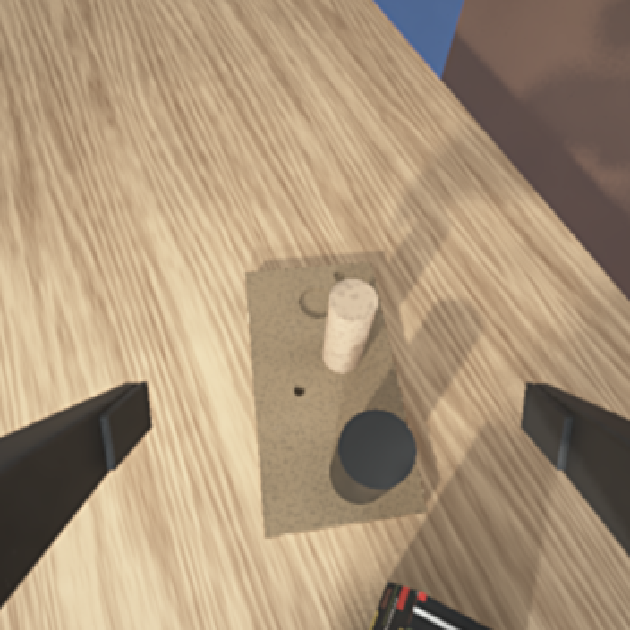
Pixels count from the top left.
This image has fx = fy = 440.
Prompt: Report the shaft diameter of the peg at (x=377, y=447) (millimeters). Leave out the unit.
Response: 32

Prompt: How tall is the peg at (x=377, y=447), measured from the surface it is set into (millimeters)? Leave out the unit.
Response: 60

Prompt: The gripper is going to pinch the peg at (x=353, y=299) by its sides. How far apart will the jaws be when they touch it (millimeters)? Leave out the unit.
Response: 23

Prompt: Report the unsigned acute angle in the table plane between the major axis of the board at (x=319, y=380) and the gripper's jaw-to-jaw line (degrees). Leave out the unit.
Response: 81

